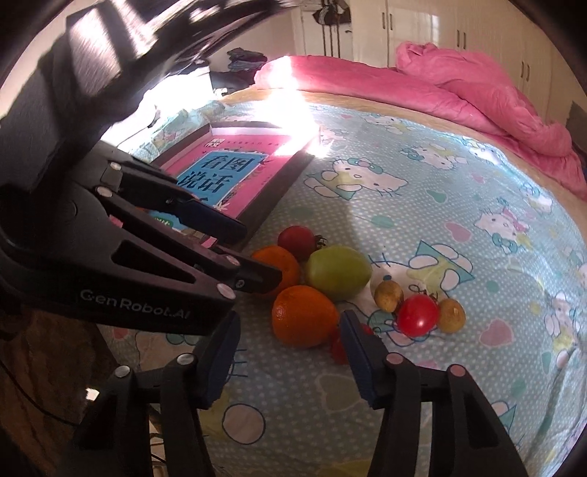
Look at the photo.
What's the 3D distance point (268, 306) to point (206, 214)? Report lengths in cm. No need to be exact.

8 cm

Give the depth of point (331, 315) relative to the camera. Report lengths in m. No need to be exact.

0.13 m

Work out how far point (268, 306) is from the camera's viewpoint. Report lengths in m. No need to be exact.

0.17 m

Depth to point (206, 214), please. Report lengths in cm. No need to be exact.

14 cm

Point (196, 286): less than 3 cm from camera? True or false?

False

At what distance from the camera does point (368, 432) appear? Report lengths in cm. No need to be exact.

10 cm

